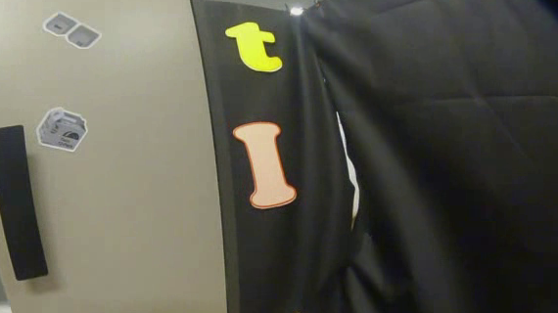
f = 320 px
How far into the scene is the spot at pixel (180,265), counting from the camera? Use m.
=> ~0.320 m
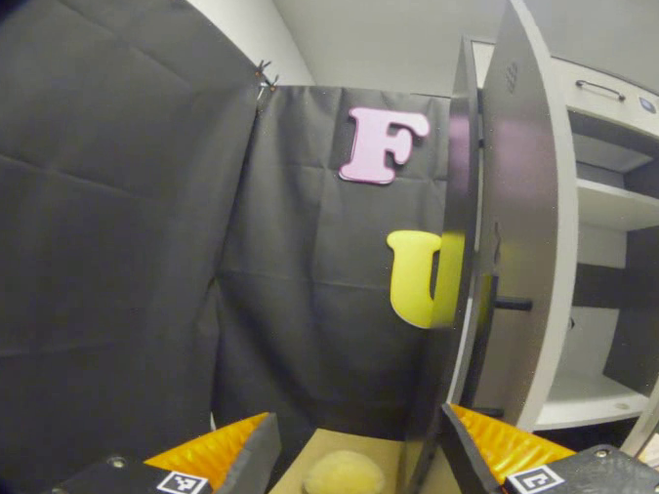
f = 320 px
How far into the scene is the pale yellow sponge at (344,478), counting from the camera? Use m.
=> ~0.520 m
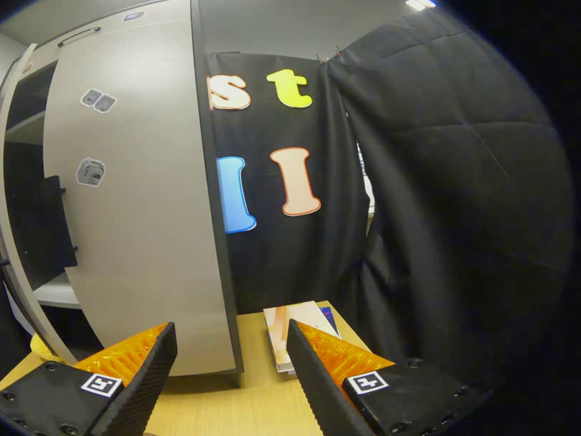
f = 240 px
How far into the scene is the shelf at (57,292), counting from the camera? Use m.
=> ~0.287 m
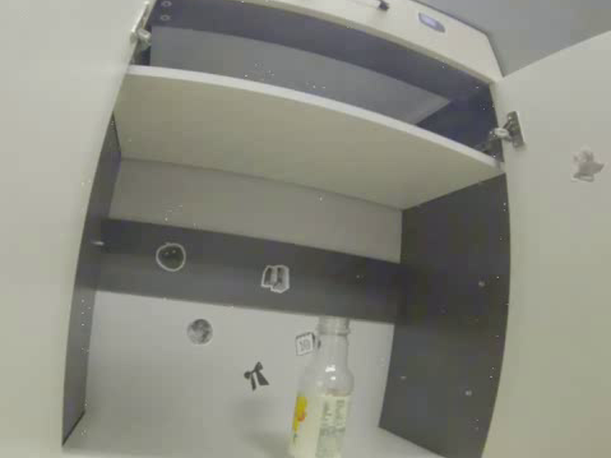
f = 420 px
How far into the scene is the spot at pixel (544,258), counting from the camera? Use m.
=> ~0.426 m
